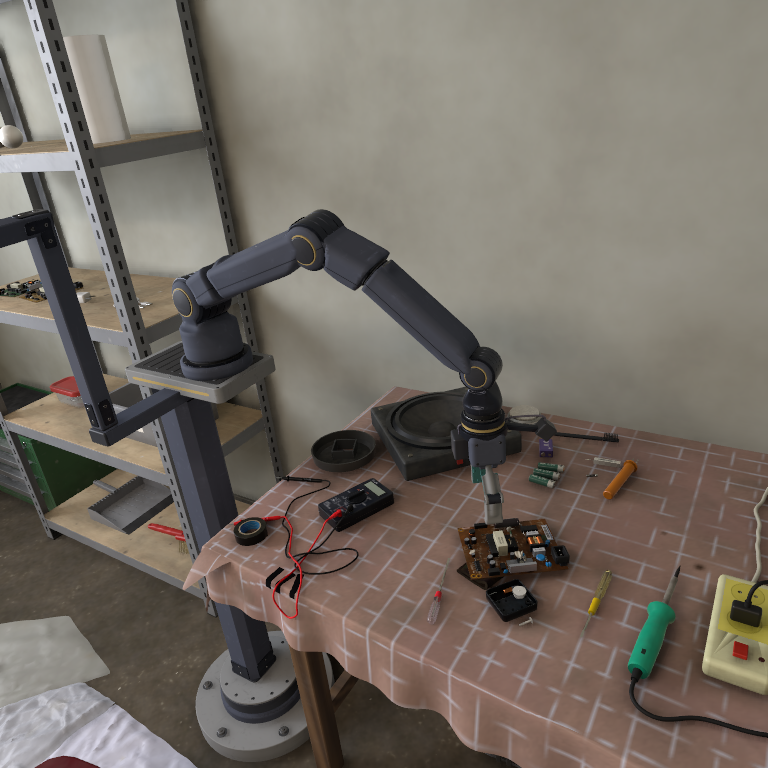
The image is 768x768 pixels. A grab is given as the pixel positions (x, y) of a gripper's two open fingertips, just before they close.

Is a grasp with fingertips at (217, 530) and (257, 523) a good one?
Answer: No

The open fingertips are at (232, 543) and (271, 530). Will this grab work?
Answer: Yes

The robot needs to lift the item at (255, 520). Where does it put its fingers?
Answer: [[229, 540], [272, 528]]

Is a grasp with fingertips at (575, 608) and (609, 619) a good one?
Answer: Yes

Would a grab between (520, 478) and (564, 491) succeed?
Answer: Yes

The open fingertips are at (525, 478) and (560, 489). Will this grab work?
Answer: Yes

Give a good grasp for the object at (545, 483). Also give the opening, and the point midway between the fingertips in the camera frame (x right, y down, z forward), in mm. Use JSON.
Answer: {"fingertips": [[525, 478], [560, 490]], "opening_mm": 71, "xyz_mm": [294, 187, 1166]}

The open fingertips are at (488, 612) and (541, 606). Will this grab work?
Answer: Yes

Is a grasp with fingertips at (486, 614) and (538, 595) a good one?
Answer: Yes

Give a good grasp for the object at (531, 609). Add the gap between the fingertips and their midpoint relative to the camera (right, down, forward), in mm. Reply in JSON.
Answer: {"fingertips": [[487, 612], [535, 593]], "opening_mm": 81, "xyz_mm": [186, 320, 917]}

